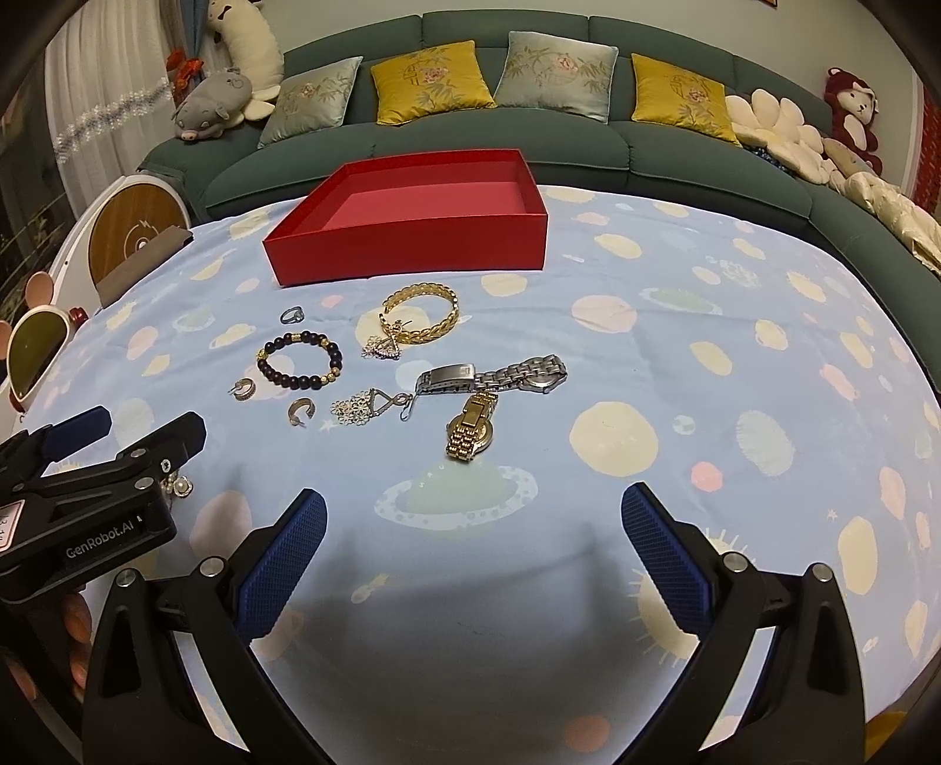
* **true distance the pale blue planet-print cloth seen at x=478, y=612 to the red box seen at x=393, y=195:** 46 cm
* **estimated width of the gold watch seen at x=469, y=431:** 2 cm
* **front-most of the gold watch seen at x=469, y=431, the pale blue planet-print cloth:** the pale blue planet-print cloth
